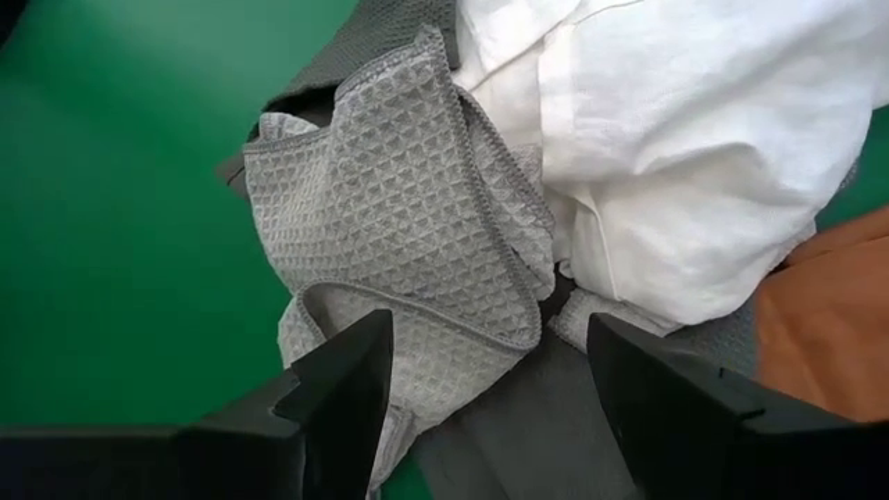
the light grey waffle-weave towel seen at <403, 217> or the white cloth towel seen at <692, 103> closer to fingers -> The light grey waffle-weave towel
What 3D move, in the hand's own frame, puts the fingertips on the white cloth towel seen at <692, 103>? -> Right 2.9 inches, up 2.0 inches, forward 2.7 inches
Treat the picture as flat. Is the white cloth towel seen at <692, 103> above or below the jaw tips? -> Above
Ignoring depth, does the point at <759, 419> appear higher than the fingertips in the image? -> No
